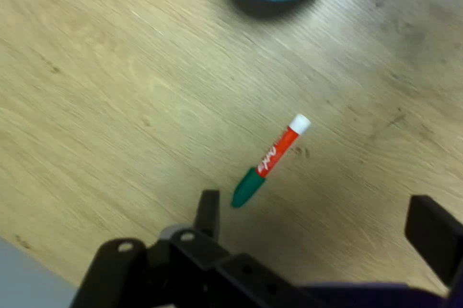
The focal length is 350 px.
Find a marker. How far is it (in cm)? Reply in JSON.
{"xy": [253, 180], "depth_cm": 39.6}
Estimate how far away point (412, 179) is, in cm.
37.8
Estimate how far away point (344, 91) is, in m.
0.362
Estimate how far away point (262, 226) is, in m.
0.418
